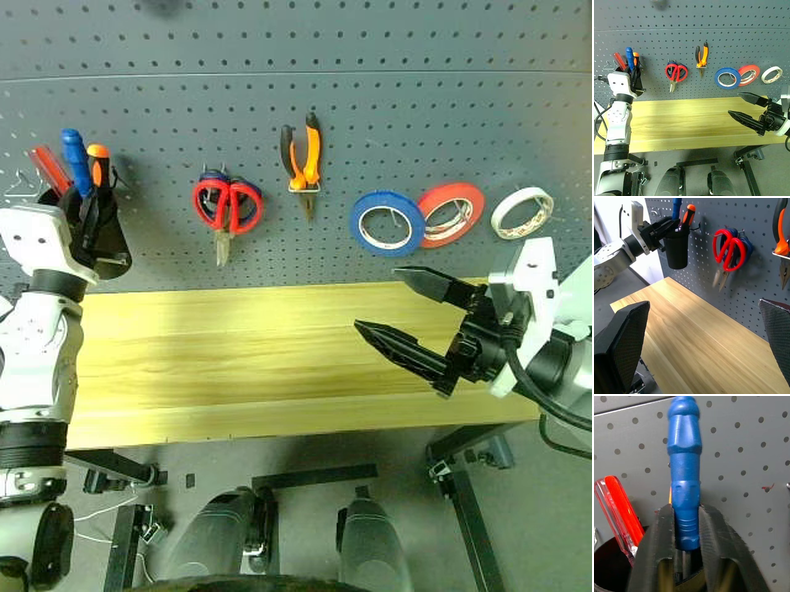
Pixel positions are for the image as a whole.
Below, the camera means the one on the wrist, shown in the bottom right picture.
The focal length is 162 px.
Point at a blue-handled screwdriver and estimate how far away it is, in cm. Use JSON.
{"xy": [683, 477], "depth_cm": 8.8}
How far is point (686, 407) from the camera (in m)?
0.087
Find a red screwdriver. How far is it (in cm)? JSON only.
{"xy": [619, 506], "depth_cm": 14.3}
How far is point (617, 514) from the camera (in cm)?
14.3
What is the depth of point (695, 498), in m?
0.089
